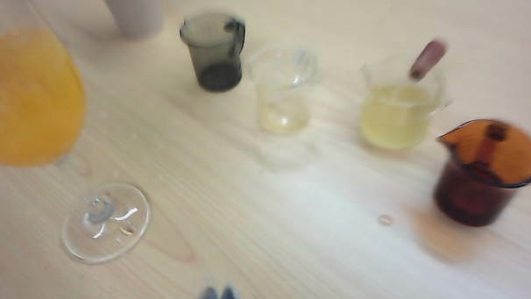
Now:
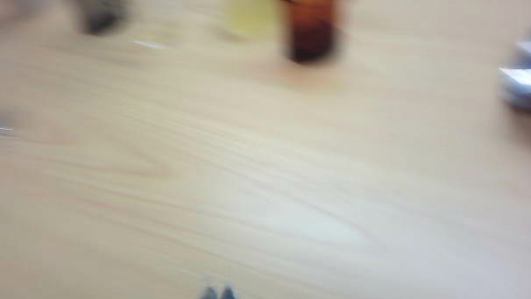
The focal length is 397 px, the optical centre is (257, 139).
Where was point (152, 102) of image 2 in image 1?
[277, 224]
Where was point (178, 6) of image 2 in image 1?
[304, 72]
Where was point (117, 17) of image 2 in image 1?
[240, 78]
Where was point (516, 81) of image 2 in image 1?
out of view
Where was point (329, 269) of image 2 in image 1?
out of view
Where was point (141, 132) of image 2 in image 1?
[265, 271]
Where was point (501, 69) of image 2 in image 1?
out of view
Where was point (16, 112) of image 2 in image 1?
[130, 191]
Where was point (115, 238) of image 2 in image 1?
out of view
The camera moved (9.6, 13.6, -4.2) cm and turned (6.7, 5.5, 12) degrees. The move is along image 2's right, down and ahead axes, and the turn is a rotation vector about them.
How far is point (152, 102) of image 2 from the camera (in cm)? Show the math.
In image 1: (277, 224)
Lens distortion: small
Corrected for the turn = (277, 224) rotated by (-6.7, -5.5, -12) degrees = (262, 271)
Parallax in y = 271 - 102 = 169 px
Pixels from centre = 271 - 139 = 132 px
Depth = (focal length * move down - pixels from centre * move ahead) / parallax = (397 * 13.6 - 132 * (-4.2)) / 169 = (5399.2 - (-554.4)) / 169 = 5953.6 / 169 = 35.2 cm
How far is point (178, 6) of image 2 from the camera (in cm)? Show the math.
In image 1: (304, 72)
Lens distortion: small
Corrected for the turn = (304, 72) rotated by (-6.7, -5.5, -12) degrees = (256, 115)
Parallax in y = 115 - 6 = 109 px
Pixels from centre = 115 - 139 = -24 px
Depth = (focal length * move down - pixels from centre * move ahead) / parallax = (397 * 13.6 - (-24) * (-4.2)) / 109 = (5399.2 - 100.8) / 109 = 5298.4 / 109 = 48.6 cm
